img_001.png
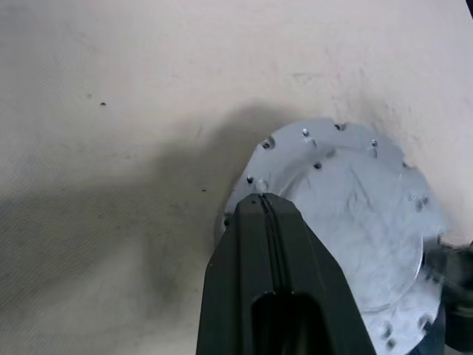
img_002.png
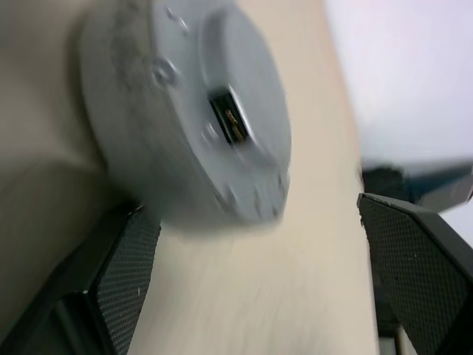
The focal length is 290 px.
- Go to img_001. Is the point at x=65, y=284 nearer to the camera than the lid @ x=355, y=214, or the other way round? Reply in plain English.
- Weighing the lid @ x=355, y=214 against the point at x=65, y=284 for camera distance, the nearer is the point at x=65, y=284.
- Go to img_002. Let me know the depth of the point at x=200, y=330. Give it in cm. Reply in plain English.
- The distance from the camera to the point at x=200, y=330 is 10.7 centimeters.
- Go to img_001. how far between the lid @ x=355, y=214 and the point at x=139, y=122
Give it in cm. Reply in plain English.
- Measured in 3D, the distance from the lid @ x=355, y=214 to the point at x=139, y=122 is 9.1 centimeters.
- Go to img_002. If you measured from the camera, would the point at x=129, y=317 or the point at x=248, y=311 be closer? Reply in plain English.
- Of the point at x=129, y=317 and the point at x=248, y=311, the lower depth value goes to the point at x=129, y=317.
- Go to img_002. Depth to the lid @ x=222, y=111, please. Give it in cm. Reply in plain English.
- The range from the camera to the lid @ x=222, y=111 is 8.1 centimeters.
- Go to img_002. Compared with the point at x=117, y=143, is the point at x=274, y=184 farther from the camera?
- Yes
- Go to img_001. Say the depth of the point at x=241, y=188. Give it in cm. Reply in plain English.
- The camera sees the point at x=241, y=188 at a depth of 10.8 centimeters.
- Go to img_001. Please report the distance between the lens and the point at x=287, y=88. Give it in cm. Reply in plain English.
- Relative to the camera, the point at x=287, y=88 sits at a depth of 16.4 centimeters.
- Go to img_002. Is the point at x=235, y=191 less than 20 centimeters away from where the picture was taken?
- Yes
